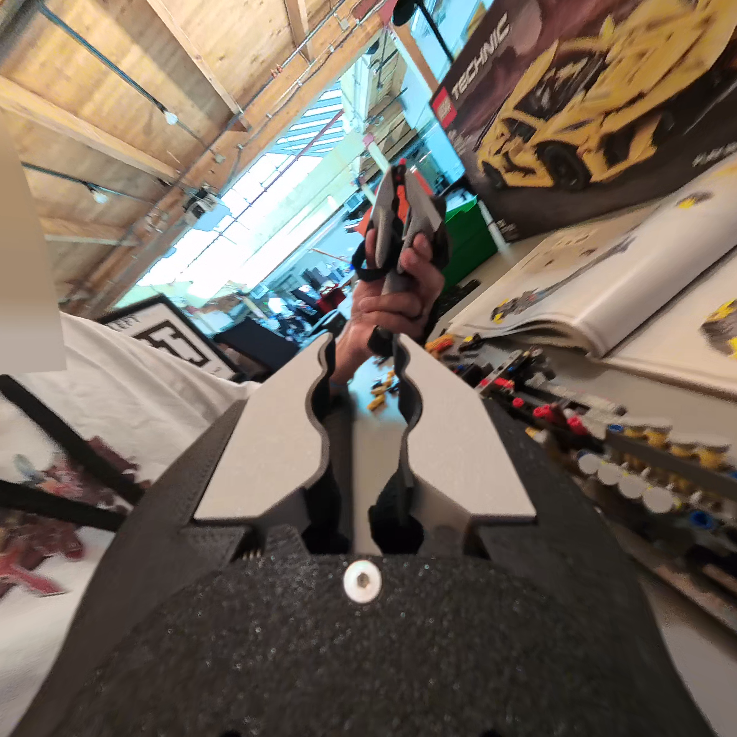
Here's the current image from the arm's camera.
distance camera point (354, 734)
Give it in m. 0.036 m
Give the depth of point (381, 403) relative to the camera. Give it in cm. 40.7 cm
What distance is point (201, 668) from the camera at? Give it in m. 0.041 m
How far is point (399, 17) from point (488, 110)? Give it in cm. 288.5 cm
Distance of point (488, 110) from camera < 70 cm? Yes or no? yes
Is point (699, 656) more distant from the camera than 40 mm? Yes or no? yes
